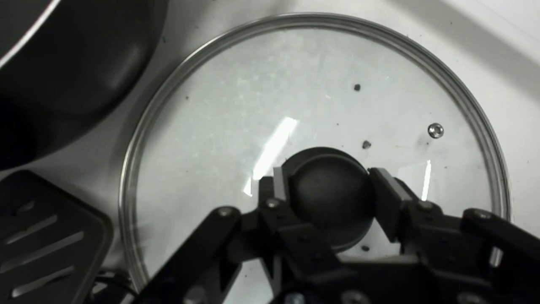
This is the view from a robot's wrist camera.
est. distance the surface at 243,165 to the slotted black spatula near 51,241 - 12.0 centimetres
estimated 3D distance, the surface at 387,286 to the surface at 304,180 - 7.5 centimetres
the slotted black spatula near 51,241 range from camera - 17.8 centimetres
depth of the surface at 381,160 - 21.1 centimetres
